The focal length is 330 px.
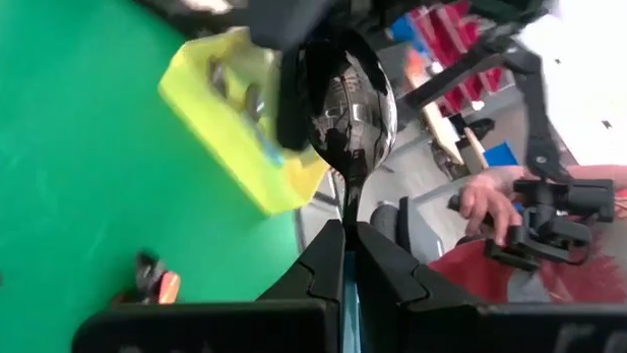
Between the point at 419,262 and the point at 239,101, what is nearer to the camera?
the point at 419,262

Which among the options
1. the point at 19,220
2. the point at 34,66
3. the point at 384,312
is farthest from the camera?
the point at 34,66

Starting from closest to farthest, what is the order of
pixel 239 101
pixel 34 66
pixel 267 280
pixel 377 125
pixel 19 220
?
1. pixel 377 125
2. pixel 19 220
3. pixel 34 66
4. pixel 267 280
5. pixel 239 101

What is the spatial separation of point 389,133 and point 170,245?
29.2 cm

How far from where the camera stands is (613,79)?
12.122ft

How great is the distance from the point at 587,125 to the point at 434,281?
4.998 m

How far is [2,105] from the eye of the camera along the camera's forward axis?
27.2 cm

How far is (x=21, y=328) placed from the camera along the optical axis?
0.724ft

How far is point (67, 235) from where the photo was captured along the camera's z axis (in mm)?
265

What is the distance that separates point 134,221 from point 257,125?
10.76 inches

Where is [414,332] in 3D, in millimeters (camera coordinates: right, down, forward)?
(17, 26, 54)

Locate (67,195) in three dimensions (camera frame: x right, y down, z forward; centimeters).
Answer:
(-20.8, 1.6, 27.9)

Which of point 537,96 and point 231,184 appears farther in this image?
point 537,96

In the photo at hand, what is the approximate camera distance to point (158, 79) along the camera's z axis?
42.1 centimetres

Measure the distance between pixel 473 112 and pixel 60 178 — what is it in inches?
199.73

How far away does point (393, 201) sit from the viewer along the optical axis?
332.2 cm

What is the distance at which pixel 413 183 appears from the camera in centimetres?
413.4

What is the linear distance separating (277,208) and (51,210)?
0.253 m

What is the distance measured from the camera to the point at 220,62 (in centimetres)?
51.4

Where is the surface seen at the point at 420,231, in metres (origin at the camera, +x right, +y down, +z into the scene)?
(0.413, 0.213, 1.266)

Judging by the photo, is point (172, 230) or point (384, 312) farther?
point (172, 230)

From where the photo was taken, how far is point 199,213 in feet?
1.243

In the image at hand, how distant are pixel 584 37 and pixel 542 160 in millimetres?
4657
